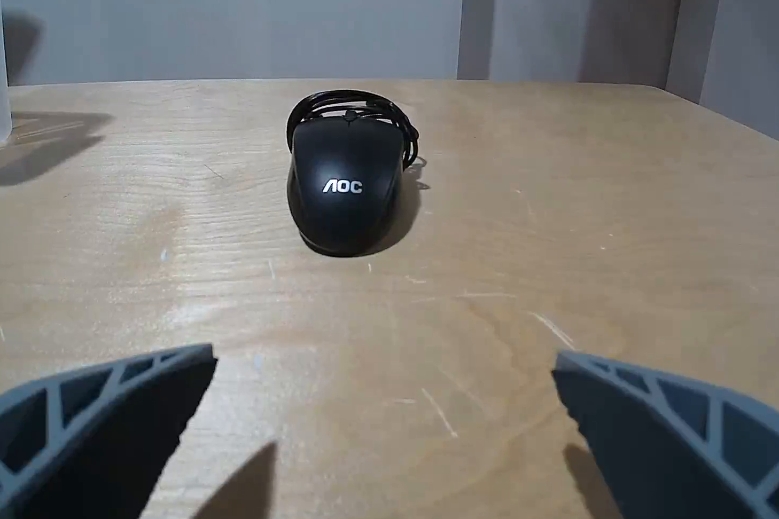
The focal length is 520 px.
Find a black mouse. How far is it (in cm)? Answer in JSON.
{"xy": [355, 140], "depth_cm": 25.3}
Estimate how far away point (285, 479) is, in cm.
12.9
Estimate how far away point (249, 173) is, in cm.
32.4
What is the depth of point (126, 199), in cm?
28.4
